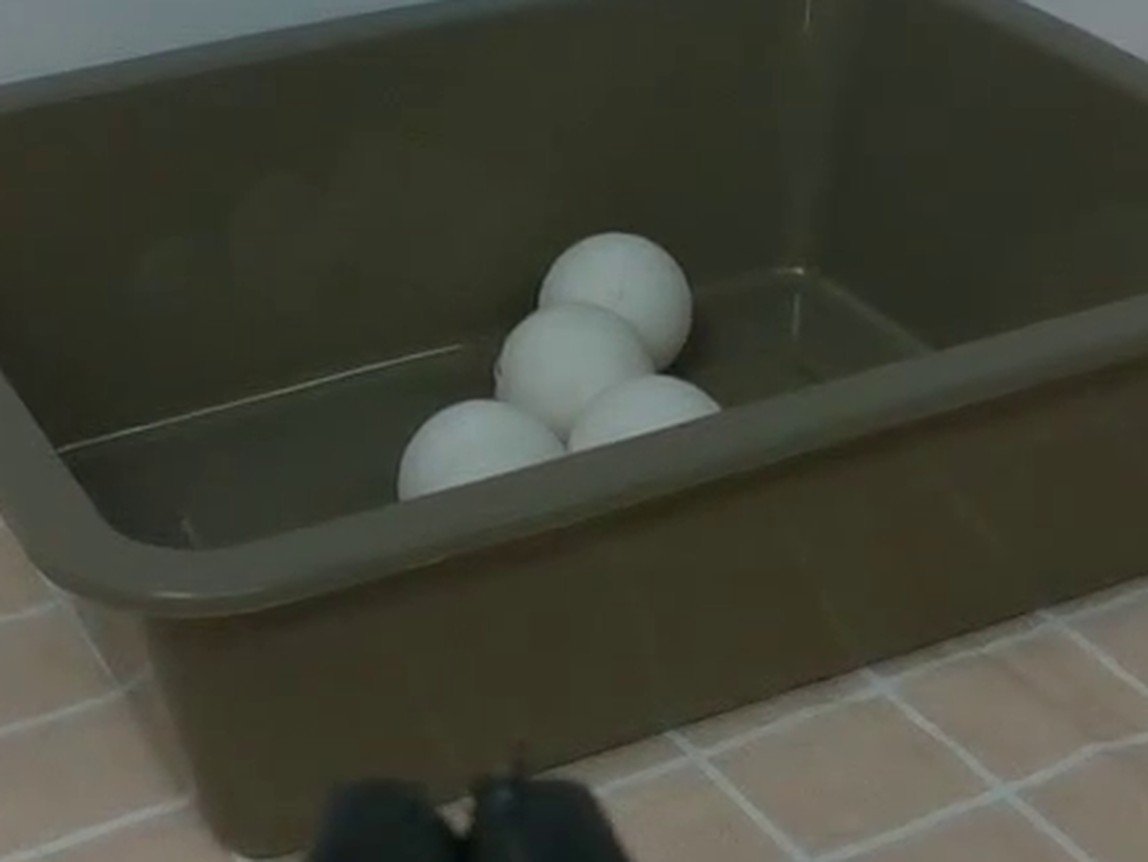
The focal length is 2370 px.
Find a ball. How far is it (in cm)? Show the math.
Location: (618, 277)
Endpoints: (563, 254), (689, 324)
Size in the image = sqrt((689 - 563)**2 + (324 - 254)**2) = 144 px
Actual size ~ 3.7 cm
Distance = focal length * actual size / size in the image = 2370 * 3.7 / 144 = 60.9 cm
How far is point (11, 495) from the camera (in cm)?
41.6
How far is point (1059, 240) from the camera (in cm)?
58.6
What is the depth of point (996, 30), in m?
0.60
